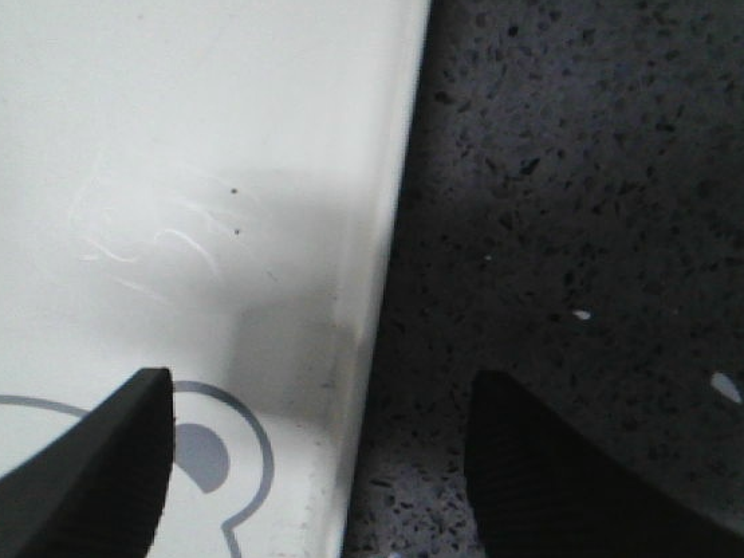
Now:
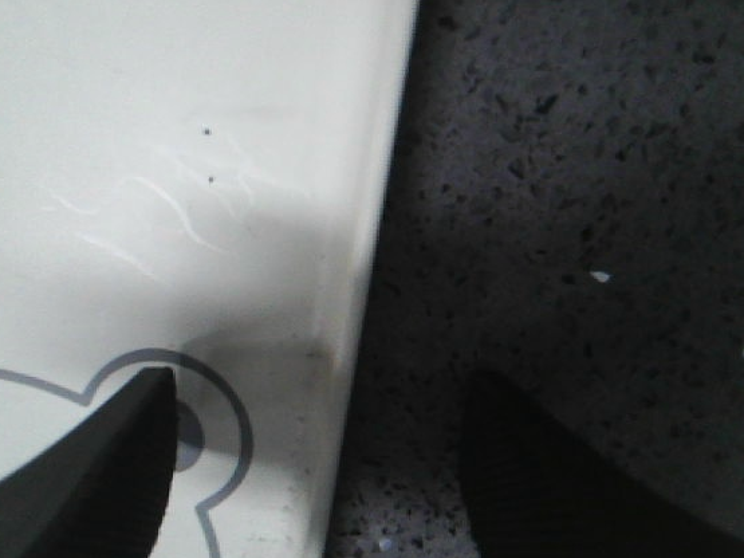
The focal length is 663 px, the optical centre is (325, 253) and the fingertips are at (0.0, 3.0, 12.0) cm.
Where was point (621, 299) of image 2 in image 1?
[601, 335]
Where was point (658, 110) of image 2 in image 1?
[628, 171]
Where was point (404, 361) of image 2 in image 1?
[409, 391]
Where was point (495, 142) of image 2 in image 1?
[486, 199]
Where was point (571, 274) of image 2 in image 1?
[556, 313]
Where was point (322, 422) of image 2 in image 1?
[336, 447]
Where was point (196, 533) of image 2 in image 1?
[222, 549]
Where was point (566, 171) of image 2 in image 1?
[549, 223]
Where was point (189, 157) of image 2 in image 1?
[218, 213]
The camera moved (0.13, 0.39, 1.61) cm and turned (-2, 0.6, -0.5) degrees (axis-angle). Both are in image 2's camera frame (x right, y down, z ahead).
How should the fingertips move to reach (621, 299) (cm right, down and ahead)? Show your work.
Same point in image 1: (601, 335)
Lens distortion: small
Corrected for the turn = (601, 335) rotated by (2, -0.6, 0.5) degrees = (591, 314)
Disparity in x = 591 - 621 = -30 px
Pixels from centre = 591 - 325 = 266 px
Depth = (focal length * move right - pixels from centre * move ahead) / disparity = (663 * 0.13 - 266 * 1.61) / (-30) = (86.19 - 428.26) / (-30) = -342.07 / (-30) = 11.4 cm
Right of the camera = (x - centre x) * depth / focal length = (621 - 325) * 11.4 / 663 = 5.1 cm
Down from the camera = (y - centre y) * depth / focal length = (299 - 253) * 11.4 / 663 = 0.8 cm
Offset = (right, down, depth) - fingertips = (5.1, 0.8, 11.4) - (0.0, 3.0, 12.0) = (5.1, -2.2, -0.6) cm
Between the fingers? no
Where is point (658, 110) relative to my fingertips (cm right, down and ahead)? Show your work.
Same point in image 1: (628, 171)
Lens distortion: small
Corrected for the turn = (628, 171) rotated by (2, -0.6, 0.5) degrees = (622, 150)
Disparity in y = 150 - 110 = 40 px
Pixels from centre = 150 - 253 = -103 px
Depth = (focal length * move down - pixels from centre * move ahead) / disparity = (663 * 0.39 - (-103) * 1.61) / 40 = (258.57 - (-165.83)) / 40 = 424.4 / 40 = 10.6 cm
Right of the camera = (x - centre x) * depth / focal length = (658 - 325) * 10.6 / 663 = 5.3 cm
Down from the camera = (y - centre y) * depth / focal length = (110 - 253) * 10.6 / 663 = -2.3 cm
Offset = (right, down, depth) - fingertips = (5.3, -2.3, 10.6) - (0.0, 3.0, 12.0) = (5.3, -5.3, -1.4) cm
Between the fingers? no
